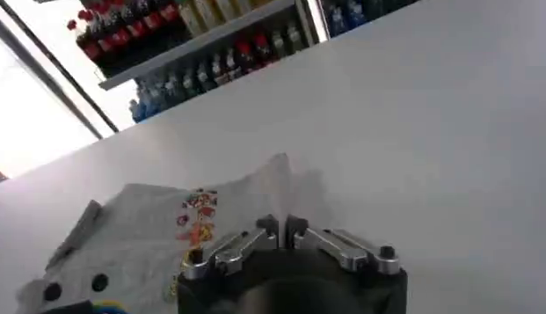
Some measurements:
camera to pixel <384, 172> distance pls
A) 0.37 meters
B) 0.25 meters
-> B
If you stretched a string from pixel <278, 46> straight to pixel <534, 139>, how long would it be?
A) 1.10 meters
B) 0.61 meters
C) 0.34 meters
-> A
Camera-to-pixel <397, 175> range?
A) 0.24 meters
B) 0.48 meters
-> A
